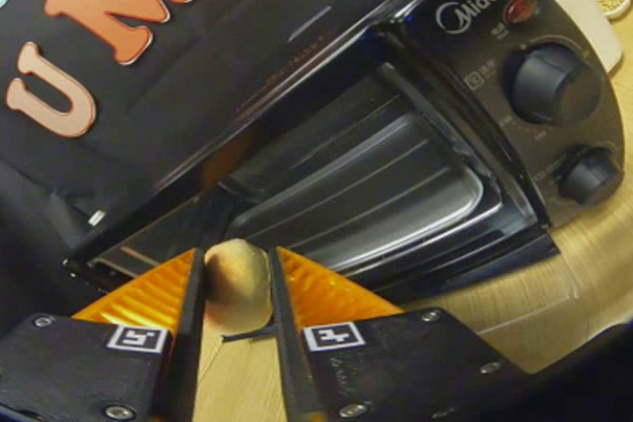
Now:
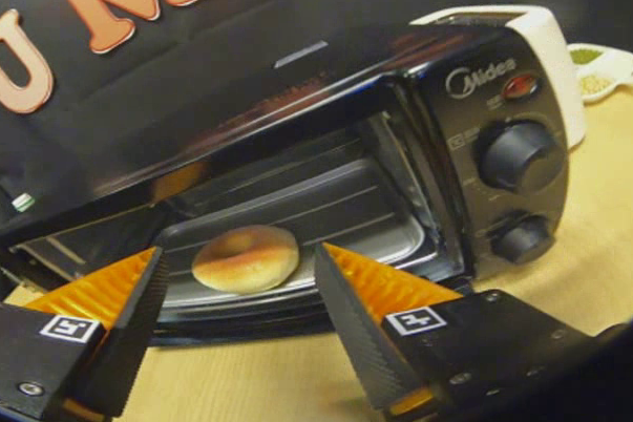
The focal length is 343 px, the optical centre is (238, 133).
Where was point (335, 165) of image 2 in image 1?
[382, 125]
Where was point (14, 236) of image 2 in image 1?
[87, 251]
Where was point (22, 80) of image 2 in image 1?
[64, 105]
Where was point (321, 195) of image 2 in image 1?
[374, 157]
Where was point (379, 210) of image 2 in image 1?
[434, 165]
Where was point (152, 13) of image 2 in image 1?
[163, 15]
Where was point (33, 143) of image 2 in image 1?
[95, 162]
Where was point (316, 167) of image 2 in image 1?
[363, 129]
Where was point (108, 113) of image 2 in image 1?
[155, 119]
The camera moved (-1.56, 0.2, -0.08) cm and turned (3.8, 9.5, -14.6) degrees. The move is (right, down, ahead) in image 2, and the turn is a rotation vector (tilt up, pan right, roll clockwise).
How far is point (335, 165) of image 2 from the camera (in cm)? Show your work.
Match in image 1: (382, 125)
Lens distortion: too large to triangulate
Depth by eye ≈ 32.6 cm
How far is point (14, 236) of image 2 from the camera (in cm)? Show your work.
Match in image 1: (87, 251)
Lens distortion: too large to triangulate
Depth by eye ≈ 20.5 cm
